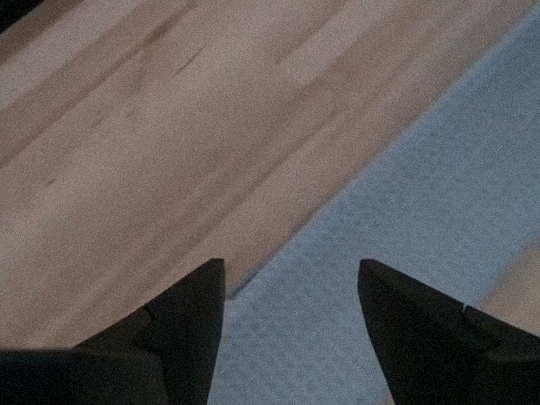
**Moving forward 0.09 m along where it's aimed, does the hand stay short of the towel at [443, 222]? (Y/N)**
Y.

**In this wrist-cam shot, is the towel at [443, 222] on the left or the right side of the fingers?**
Right.

